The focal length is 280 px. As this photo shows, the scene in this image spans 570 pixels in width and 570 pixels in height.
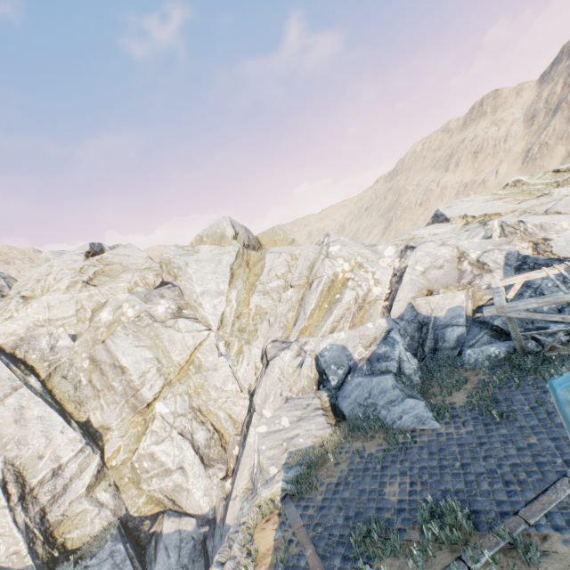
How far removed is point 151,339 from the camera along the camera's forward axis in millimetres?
19047

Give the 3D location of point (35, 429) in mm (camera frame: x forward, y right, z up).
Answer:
(16656, -14600, -8458)

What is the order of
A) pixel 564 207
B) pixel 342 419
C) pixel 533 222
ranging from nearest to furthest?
pixel 342 419 → pixel 533 222 → pixel 564 207

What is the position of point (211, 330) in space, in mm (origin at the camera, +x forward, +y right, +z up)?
(18828, -4854, -3030)

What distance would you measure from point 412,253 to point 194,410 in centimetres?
1601

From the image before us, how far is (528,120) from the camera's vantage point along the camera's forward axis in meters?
68.9

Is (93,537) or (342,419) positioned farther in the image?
(93,537)

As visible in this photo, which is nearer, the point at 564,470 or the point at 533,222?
the point at 564,470

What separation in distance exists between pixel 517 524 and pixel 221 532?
1308 cm

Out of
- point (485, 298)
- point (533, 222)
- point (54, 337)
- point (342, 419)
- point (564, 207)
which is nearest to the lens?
point (342, 419)

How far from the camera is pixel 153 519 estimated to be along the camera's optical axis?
16250 millimetres

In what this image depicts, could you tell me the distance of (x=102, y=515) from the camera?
15961 mm

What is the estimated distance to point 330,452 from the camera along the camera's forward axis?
911 cm

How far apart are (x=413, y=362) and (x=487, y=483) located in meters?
5.46

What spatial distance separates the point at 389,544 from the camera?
5.79 m

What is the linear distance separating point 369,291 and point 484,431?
912 centimetres

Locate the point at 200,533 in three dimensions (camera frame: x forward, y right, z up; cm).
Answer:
(1480, -437, -1288)

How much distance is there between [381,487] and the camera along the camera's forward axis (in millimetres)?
7309

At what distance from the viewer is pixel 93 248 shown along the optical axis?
28156 mm

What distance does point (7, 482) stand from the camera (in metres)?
15.2

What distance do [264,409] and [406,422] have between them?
7.83 m

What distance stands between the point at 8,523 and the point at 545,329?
2610 cm

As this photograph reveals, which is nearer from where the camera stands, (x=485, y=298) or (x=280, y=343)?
(x=485, y=298)
